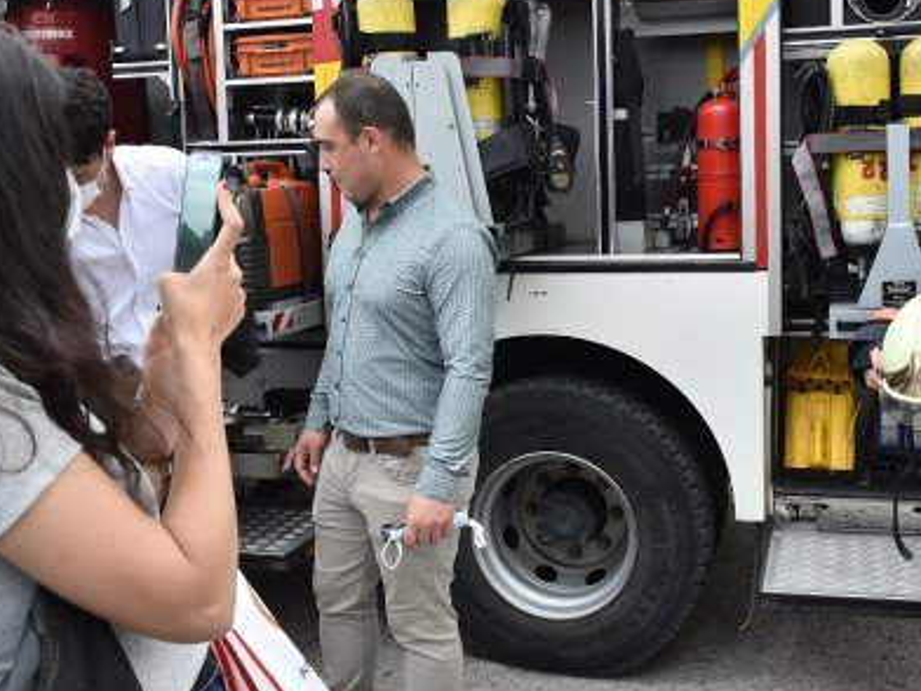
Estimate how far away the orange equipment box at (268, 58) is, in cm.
417.6
